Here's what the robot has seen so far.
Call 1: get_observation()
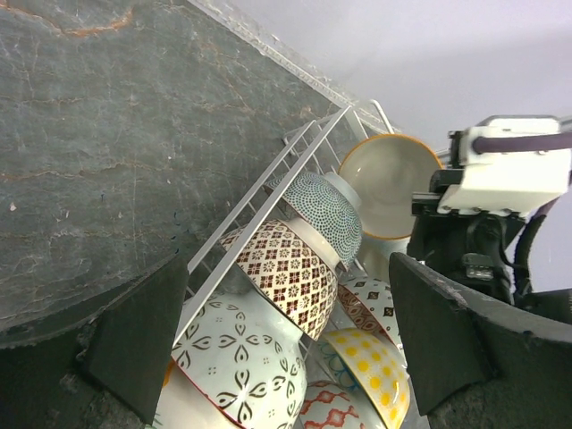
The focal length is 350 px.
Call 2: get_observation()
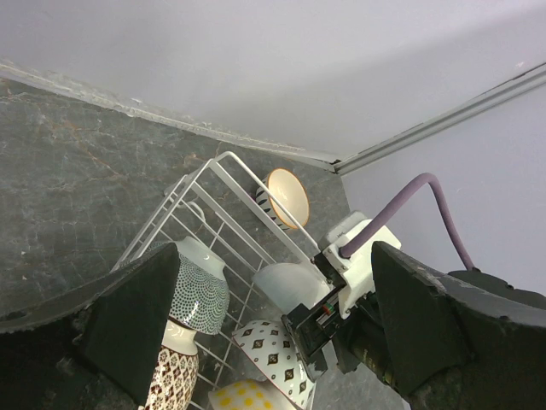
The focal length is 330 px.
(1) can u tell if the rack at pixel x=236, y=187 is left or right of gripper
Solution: Left.
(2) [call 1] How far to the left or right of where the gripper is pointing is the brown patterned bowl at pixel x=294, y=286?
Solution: Right by 5 mm.
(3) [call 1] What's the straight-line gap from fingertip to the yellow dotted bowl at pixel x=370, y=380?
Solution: 206 mm.
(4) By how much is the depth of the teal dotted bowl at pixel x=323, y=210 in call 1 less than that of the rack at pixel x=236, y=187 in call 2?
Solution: 127 mm.
